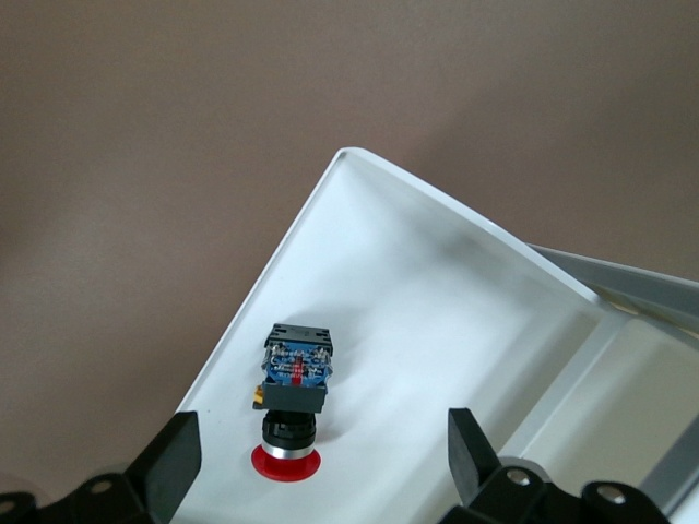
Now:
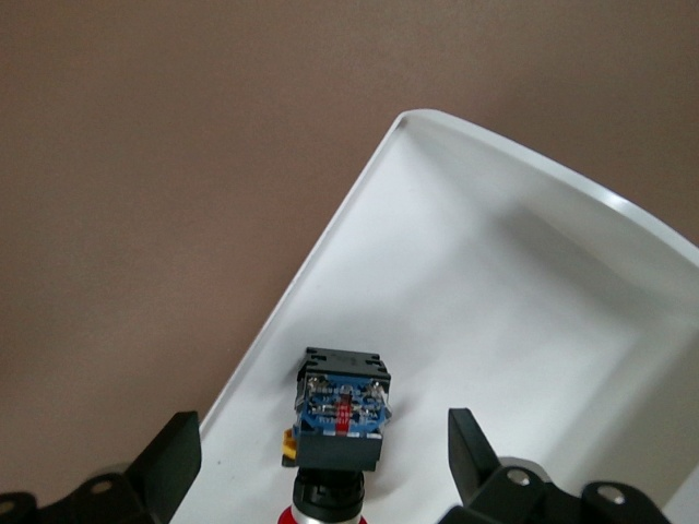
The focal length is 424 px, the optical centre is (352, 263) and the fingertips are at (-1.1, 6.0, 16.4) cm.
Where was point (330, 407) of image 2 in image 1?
[287, 365]
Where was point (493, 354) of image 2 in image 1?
[418, 329]
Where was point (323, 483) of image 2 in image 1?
[283, 421]
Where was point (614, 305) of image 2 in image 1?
[513, 292]
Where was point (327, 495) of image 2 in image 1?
[286, 429]
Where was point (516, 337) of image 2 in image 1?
[436, 316]
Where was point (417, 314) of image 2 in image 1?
[358, 299]
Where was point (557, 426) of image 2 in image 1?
[473, 382]
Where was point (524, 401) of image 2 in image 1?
[445, 364]
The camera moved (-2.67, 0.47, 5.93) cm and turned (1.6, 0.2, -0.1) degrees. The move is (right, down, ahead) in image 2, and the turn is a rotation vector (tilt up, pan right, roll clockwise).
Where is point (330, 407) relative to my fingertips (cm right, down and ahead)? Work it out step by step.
Same point in image 1: (287, 365)
Lens distortion: small
With the camera's turn undone = (287, 365) rotated by (-1.6, -0.2, 0.1) degrees = (285, 378)
Shift in x = 285 − 330 = -45 px
Pixels from centre = 285 − 352 = -67 px
Depth = (focal length × move right − pixels from centre × move ahead) / shift = (424 × (-2.67) − (-67) × 5.93) / (-45) = (-1132.08 − (-397.31)) / (-45) = -734.77 / (-45) = 16.3 cm
Right of the camera = (x − centre x) × depth / focal length = (330 − 352) × 16.3 / 424 = -0.8 cm
Down from the camera = (y − centre y) × depth / focal length = (407 − 263) × 16.3 / 424 = 5.5 cm
From the fingertips = (right, down, depth) − fingertips = (-0.8, 5.5, 16.3) − (-1.1, 6.0, 16.4) = (0.3, -0.5, -0.1) cm
Between the fingers? yes
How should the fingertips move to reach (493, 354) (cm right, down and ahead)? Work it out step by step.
Same point in image 1: (418, 329)
Lens distortion: small
With the camera's turn undone = (418, 329) rotated by (-1.6, -0.2, 0.1) degrees = (417, 341)
Shift in x = 417 − 493 = -76 px
Pixels from centre = 417 − 352 = 65 px
Depth = (focal length × move right − pixels from centre × move ahead) / shift = (424 × (-2.67) − 65 × 5.93) / (-76) = (-1132.08 − 385.45) / (-76) = -1517.53 / (-76) = 20.0 cm
Right of the camera = (x − centre x) × depth / focal length = (493 − 352) × 20.0 / 424 = 6.7 cm
Down from the camera = (y − centre y) × depth / focal length = (354 − 263) × 20.0 / 424 = 4.3 cm
From the fingertips = (right, down, depth) − fingertips = (6.7, 4.3, 20.0) − (-1.1, 6.0, 16.4) = (7.8, -1.7, 3.6) cm
Between the fingers? no
